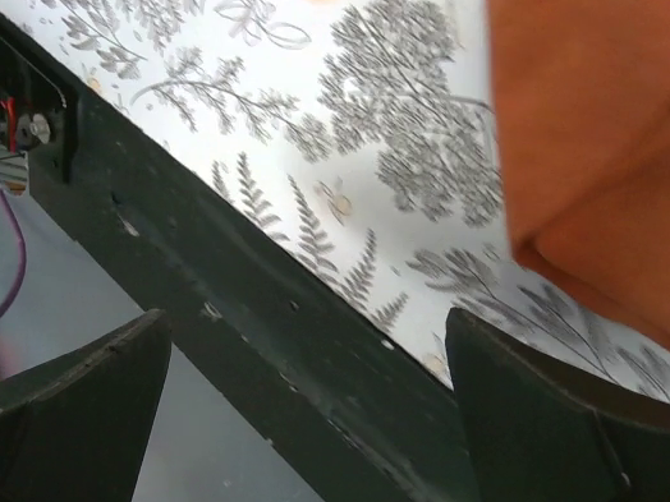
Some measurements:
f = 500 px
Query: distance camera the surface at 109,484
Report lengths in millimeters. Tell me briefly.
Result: Looks like 103 millimetres.
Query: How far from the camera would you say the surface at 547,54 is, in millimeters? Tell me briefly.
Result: 131 millimetres from the camera.
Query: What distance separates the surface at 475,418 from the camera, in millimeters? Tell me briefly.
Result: Maybe 126 millimetres.
